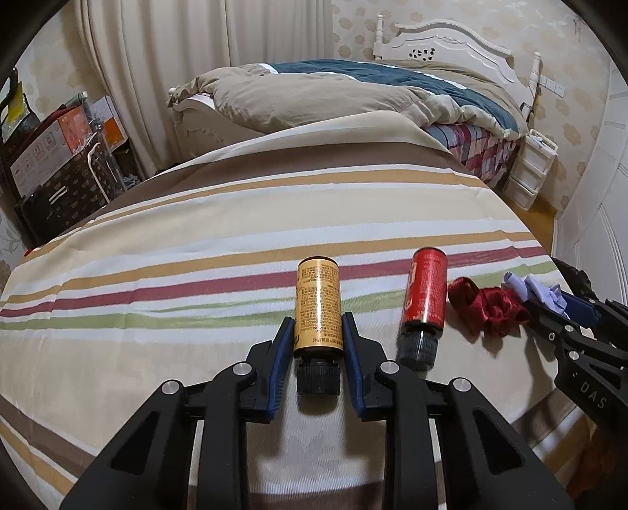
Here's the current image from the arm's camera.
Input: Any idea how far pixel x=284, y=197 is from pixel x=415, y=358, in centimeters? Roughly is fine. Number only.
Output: 16
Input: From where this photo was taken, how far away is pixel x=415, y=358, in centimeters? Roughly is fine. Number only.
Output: 10
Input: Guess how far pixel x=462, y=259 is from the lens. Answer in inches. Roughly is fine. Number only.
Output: 6
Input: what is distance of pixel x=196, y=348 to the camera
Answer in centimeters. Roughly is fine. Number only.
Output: 12
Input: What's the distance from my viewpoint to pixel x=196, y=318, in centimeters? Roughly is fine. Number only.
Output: 13
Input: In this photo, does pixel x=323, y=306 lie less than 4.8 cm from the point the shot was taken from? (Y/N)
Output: N
